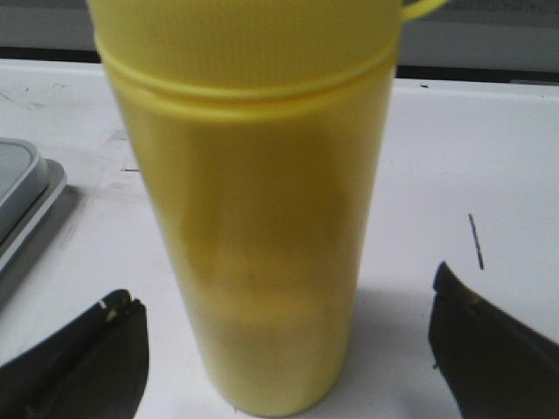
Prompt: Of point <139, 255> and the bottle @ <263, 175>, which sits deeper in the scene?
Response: point <139, 255>

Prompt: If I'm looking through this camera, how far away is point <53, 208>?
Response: 10.2 in

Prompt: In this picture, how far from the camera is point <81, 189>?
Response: 10.7 in

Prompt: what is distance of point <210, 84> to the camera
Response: 2.9 in

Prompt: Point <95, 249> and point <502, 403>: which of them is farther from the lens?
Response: point <95, 249>

